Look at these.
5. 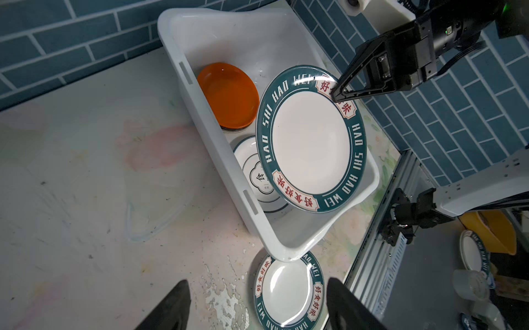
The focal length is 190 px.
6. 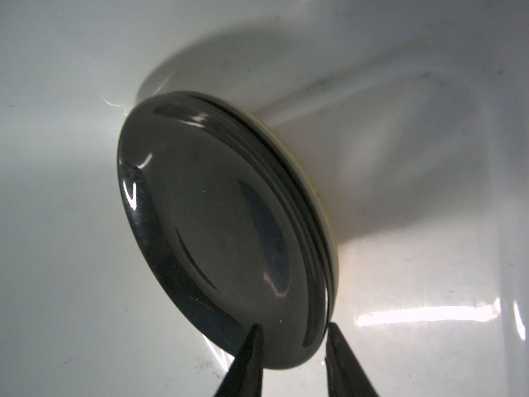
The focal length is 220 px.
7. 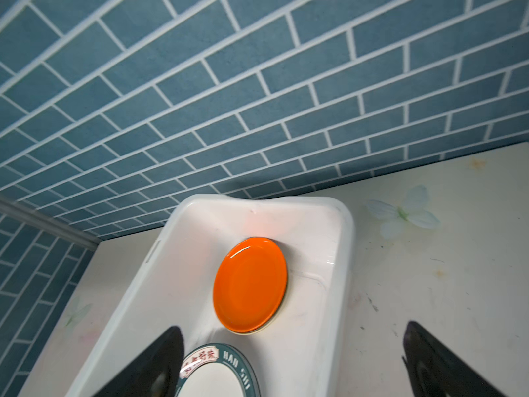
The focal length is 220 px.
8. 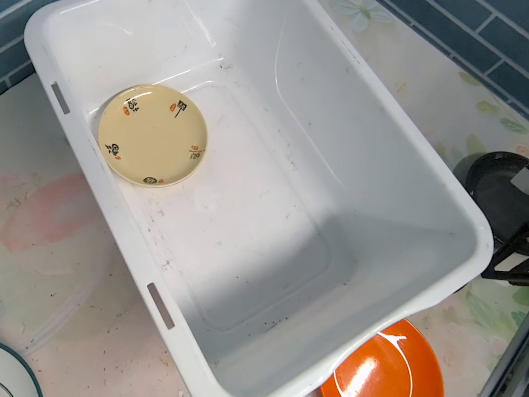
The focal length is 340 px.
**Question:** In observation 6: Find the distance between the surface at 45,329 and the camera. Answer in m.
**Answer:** Estimated at 0.158 metres.

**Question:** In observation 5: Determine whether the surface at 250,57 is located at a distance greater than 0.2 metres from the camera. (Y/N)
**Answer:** Y

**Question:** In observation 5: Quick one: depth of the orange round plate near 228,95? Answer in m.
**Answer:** 0.443 metres or so.

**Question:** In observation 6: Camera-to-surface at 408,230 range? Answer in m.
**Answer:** The depth is 0.083 metres.

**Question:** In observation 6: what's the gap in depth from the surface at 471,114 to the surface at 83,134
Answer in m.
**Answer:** Around 0.091 metres deeper.

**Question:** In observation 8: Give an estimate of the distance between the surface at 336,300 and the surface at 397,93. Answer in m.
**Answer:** They're about 0.358 metres apart.

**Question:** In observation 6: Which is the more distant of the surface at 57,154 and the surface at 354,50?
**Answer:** I'd go with the surface at 57,154.

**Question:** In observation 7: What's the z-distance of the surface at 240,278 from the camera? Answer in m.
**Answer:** Approximately 0.417 metres.

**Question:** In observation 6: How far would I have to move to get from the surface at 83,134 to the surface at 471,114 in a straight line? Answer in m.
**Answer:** That's roughly 0.195 metres.

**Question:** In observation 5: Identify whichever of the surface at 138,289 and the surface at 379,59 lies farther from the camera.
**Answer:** The surface at 138,289, it's more distant.

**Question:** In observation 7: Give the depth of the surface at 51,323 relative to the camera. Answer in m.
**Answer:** That's 0.699 metres.

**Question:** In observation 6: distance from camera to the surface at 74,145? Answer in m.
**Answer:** It's roughly 0.155 metres from the lens.

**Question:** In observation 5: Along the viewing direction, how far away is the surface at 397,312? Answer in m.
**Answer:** Its depth is about 0.533 metres.

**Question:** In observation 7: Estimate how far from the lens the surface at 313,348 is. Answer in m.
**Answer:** Depth: 0.314 metres.

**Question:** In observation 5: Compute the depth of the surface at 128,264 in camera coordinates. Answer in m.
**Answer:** Roughly 0.318 metres from the viewpoint.

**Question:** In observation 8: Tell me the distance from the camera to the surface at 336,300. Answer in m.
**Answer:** Roughly 0.454 metres from the viewpoint.

